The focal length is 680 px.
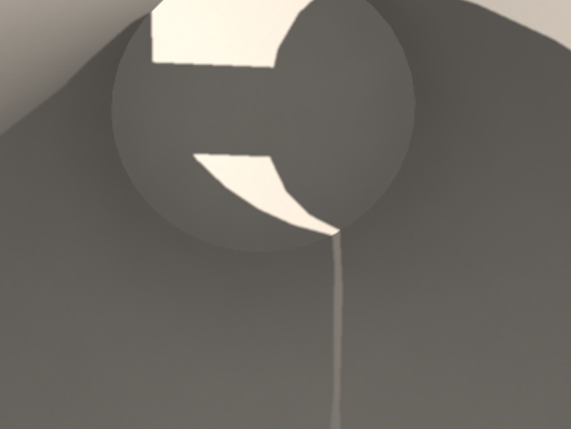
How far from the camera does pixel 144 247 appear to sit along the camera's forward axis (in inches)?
4.94

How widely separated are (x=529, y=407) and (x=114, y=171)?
7.9cm

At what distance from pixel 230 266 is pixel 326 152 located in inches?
1.16

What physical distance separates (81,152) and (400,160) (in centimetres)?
6.0

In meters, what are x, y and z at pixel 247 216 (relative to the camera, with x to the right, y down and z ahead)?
(-0.008, 0.000, 0.136)

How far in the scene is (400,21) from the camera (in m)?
0.111

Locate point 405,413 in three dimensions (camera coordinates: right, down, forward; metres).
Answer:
(0.018, 0.029, 0.103)

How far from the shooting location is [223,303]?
0.127 metres

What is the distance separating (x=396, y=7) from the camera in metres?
0.105

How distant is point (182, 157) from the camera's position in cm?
13.0

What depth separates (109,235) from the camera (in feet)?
0.388

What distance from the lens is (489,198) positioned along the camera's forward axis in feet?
0.344

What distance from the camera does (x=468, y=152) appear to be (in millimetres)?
110

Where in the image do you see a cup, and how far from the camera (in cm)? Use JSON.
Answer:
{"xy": [264, 231], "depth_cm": 13.8}
